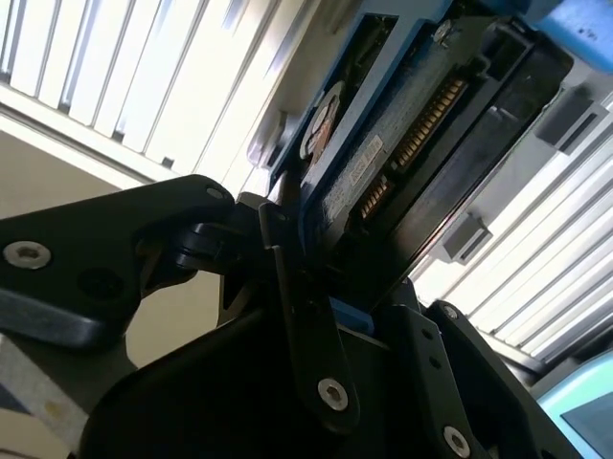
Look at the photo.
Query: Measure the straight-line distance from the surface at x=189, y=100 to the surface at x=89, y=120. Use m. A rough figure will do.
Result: approx. 0.08 meters
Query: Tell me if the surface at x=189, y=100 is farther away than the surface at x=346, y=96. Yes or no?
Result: yes
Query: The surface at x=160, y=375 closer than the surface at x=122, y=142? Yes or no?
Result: yes
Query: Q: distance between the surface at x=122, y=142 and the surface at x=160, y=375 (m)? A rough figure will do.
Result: approx. 0.27 meters
